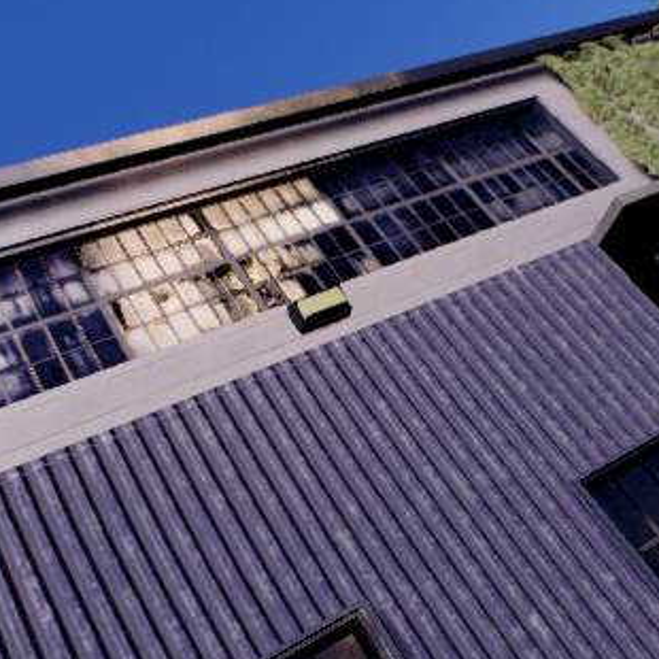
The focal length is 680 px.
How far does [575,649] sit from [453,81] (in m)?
6.29

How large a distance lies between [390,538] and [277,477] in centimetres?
92

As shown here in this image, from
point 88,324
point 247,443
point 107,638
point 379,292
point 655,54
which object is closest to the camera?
point 107,638

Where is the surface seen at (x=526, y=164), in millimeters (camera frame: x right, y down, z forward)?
(2122, -1711, 7822)

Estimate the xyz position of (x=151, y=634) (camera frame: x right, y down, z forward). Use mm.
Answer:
(-1118, 1915, 3994)

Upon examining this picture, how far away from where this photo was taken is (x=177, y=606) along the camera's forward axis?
13.5ft

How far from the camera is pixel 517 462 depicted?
5.21 metres

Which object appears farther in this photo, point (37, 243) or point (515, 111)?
point (515, 111)

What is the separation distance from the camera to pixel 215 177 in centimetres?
672

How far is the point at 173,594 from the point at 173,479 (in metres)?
0.83

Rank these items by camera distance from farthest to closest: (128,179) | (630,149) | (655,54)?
1. (655,54)
2. (630,149)
3. (128,179)

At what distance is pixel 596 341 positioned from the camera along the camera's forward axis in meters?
6.14

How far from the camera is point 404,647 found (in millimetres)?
4170

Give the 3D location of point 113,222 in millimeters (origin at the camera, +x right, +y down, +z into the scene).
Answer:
(-1913, -903, 6240)

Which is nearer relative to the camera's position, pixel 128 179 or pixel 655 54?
pixel 128 179

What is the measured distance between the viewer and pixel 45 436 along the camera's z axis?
4.76 meters

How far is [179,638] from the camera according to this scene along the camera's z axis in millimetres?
4000

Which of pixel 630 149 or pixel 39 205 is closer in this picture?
pixel 39 205

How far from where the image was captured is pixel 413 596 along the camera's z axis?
4.40 metres

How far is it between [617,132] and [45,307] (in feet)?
20.7

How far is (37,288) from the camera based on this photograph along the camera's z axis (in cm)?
577

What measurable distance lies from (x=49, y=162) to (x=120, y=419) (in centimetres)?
266

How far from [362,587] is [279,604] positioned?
1.89ft
